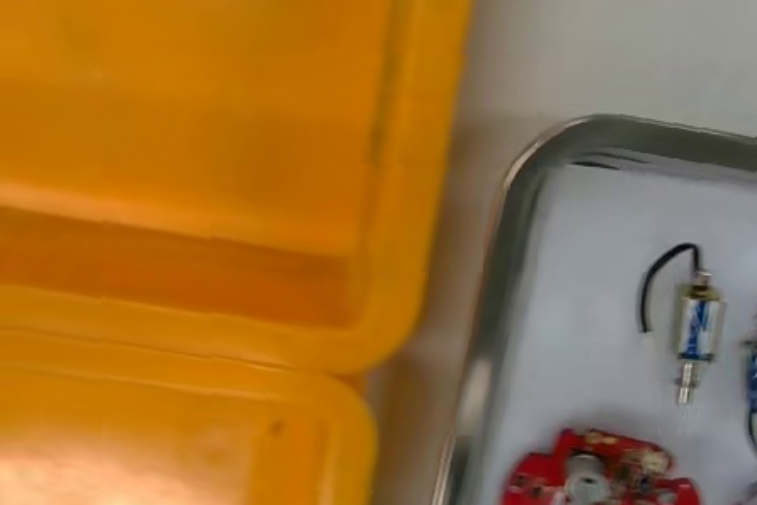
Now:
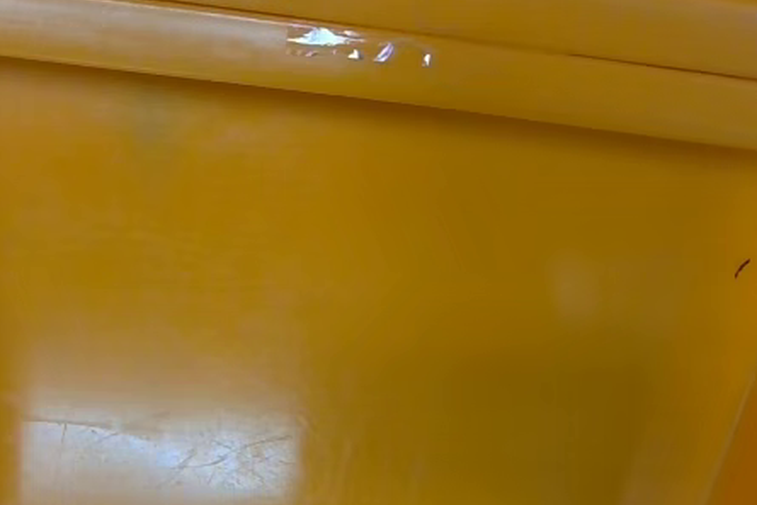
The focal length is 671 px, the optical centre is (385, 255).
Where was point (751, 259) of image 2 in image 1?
[283, 422]
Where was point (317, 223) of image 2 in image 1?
out of view
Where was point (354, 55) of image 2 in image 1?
out of view
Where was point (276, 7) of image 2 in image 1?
out of view
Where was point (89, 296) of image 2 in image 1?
out of view
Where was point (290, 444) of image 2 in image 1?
out of view
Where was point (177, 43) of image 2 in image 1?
out of view
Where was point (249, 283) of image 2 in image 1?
out of view
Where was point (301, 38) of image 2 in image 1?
out of view
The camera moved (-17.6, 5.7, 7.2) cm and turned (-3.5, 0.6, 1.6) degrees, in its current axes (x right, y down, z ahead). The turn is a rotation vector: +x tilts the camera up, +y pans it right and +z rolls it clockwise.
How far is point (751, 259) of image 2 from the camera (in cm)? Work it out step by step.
Match in image 1: (283, 422)
Lens distortion: small
With the camera's turn undone = (283, 422) rotated by (3.5, -0.6, -1.6) degrees = (281, 382)
Parallax in x = 281 − 751 = -470 px
Pixels from centre = 281 − 385 = -104 px
Depth = (focal length × move right − pixels from centre × move ahead) / parallax = (671 × (-17.6) − (-104) × 7.2) / (-470) = (-11809.6 − (-748.8)) / (-470) = -11060.8 / (-470) = 23.5 cm
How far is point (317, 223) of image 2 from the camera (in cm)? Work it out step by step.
Match in image 1: out of view, so can't triangulate
Depth ≈ 22.3 cm
